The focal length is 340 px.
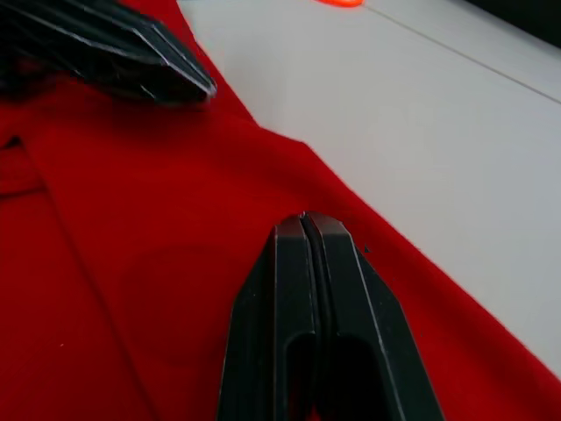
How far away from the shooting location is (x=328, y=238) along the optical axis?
7.3cm

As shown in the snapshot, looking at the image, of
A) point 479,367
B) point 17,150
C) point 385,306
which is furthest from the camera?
point 17,150

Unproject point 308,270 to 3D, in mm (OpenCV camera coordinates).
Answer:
(5, 12, 66)

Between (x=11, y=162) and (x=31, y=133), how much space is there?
0.042ft

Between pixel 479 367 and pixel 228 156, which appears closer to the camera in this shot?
pixel 479 367

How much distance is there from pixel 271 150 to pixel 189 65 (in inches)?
1.72

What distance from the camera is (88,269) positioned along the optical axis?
0.309ft

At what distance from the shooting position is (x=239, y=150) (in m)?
0.126

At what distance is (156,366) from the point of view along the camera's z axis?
0.079 meters

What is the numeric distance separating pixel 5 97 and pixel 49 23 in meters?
0.042

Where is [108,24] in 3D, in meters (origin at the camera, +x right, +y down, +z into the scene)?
(-0.059, -0.063, 0.116)

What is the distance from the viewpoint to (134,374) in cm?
7.9

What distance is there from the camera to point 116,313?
0.087 metres

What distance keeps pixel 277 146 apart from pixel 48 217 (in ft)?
0.259

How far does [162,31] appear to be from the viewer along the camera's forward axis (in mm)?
124

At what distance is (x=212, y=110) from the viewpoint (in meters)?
0.138

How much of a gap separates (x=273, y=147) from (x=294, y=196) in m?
0.020

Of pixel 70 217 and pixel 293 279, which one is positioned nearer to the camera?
pixel 293 279

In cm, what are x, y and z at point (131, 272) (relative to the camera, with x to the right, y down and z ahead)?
(-4.1, 1.7, 9.3)

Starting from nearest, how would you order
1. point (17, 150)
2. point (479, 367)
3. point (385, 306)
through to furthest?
point (385, 306), point (479, 367), point (17, 150)

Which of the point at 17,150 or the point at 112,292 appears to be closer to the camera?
the point at 112,292

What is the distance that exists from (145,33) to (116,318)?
0.094 meters

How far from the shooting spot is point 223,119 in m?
0.134
